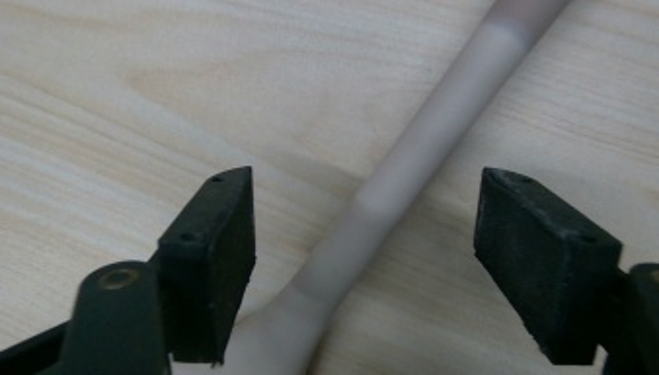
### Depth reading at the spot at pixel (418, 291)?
11.6 centimeters

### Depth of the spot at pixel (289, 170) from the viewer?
12.3 centimeters

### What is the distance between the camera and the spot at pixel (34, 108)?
13.3 centimeters

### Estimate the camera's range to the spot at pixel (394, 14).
12.4 centimeters

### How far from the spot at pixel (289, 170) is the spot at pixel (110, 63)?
6.8 centimeters

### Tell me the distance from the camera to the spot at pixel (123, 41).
13.2 centimeters

